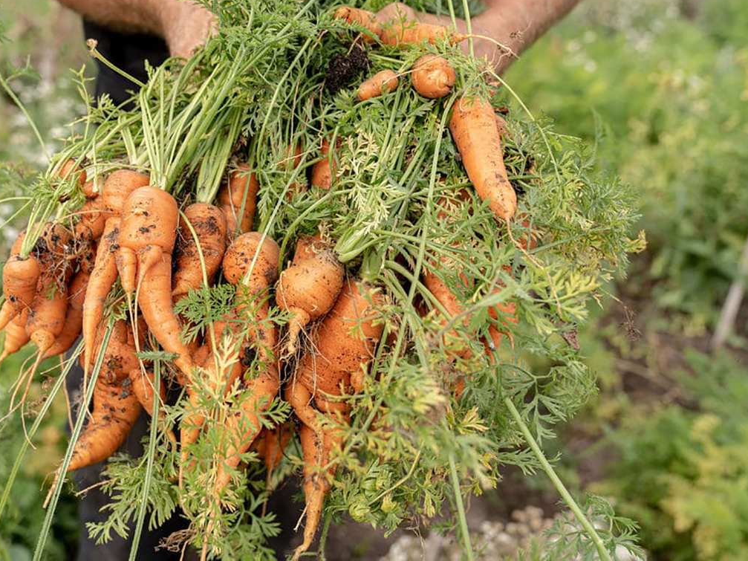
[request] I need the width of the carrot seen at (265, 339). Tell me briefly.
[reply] 39 mm wide.
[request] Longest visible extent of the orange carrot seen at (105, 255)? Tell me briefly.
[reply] close to 142 mm
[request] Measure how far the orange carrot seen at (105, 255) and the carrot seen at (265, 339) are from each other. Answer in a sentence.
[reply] It's about 126 mm.
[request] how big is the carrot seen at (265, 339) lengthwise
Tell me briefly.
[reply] Around 177 mm long.
